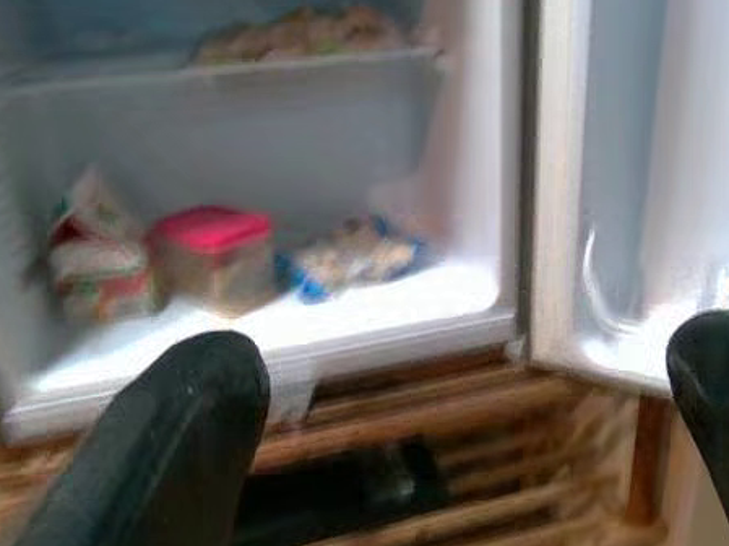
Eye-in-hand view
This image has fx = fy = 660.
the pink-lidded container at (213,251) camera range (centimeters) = 49.5
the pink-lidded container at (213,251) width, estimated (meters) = 0.096
